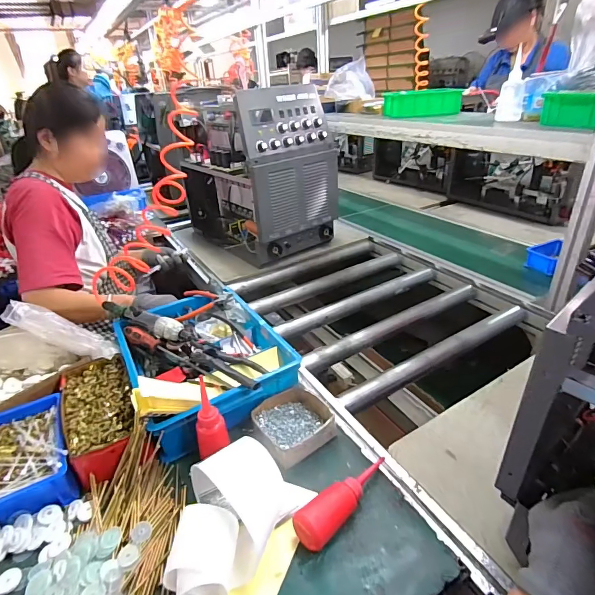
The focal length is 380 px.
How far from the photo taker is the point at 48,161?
3.378 ft

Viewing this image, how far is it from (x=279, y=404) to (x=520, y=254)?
970 millimetres

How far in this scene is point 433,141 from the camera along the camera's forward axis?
1157 mm

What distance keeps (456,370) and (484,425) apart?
1.33 metres

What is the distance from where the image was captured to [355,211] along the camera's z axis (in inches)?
71.00

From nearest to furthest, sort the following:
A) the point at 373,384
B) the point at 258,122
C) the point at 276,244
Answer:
1. the point at 373,384
2. the point at 258,122
3. the point at 276,244

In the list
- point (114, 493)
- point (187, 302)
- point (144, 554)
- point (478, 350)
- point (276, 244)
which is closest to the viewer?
point (144, 554)

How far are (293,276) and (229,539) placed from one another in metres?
0.95

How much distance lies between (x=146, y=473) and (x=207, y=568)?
0.18 m

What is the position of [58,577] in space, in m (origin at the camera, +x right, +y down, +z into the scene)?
(-0.290, 0.340, 0.465)

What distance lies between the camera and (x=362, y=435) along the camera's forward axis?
663 mm

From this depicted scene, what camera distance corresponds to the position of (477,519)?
0.53 metres

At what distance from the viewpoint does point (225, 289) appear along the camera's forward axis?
0.94 m

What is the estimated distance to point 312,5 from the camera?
1858 millimetres

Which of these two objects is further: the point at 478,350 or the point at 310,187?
the point at 478,350

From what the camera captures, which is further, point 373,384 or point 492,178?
point 492,178

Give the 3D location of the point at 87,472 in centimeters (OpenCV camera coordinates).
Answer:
(-31.3, 26.2, 57.1)

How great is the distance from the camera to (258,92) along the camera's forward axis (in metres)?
1.10

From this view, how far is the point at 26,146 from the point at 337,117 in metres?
1.08

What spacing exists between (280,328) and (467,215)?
114.1 centimetres

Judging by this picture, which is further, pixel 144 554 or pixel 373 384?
pixel 373 384

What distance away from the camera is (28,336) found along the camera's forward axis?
28.53 inches

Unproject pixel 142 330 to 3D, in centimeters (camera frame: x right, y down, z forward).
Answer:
(-32.8, 7.1, 81.1)
